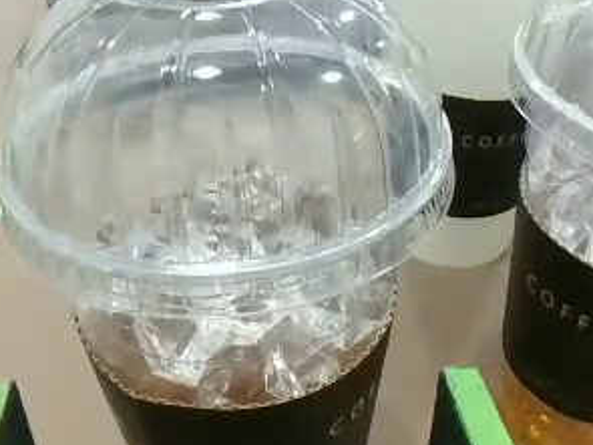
> Looking at this photo, what's the depth of the spot at (232, 67), in centimetres? Round it. Write numbers in words.
eleven centimetres
> Relative to the spot at (185, 198), how far back does the spot at (344, 433) sit, in centimetres? Round it. Write numbers in words.
five centimetres
> Range to the spot at (523, 250), in centimetres? Round it. Write numbers in words.
twenty centimetres
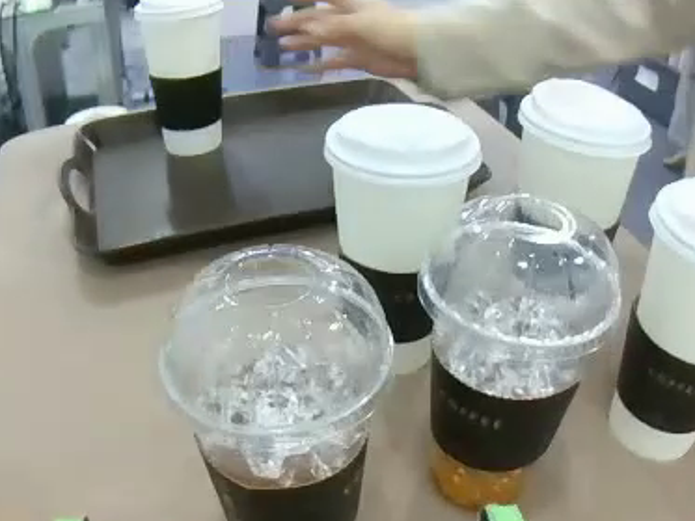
> Looking at this photo, what's the depth of the spot at (54, 300), in centimetres? Round it. Write numbers in words.
fifty-two centimetres
> Relative to the spot at (479, 356), how far back does the spot at (543, 164) sit, in centimetres? Round it. Write numbers in words.
fourteen centimetres
> Range to the spot at (19, 495), in centimetres? Round it. Write numbers in words.
thirty-six centimetres
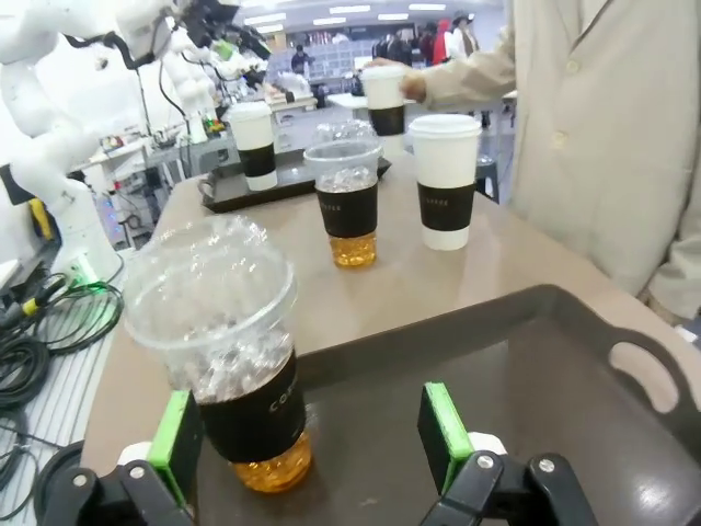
> Looking at this photo, what's the depth of the spot at (391, 433), in centimetres? Round it. Write numbers in words.
twenty-eight centimetres
> Range to the spot at (380, 299), in centimetres? Round it. Write numbers in words.
forty-four centimetres
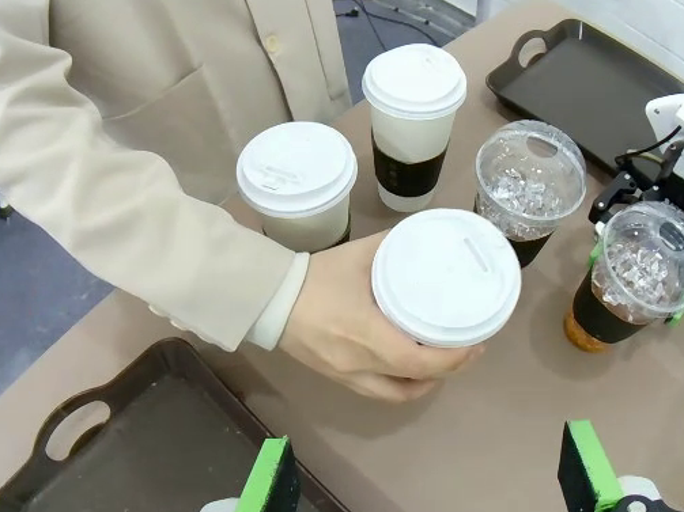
> Looking at this photo, what's the depth of the spot at (42, 144), in centimetres? Round it. Write numbers in words.
thirty-one centimetres
> Range to the spot at (276, 133), in centimetres? Round it. Write numbers in words.
thirty-seven centimetres
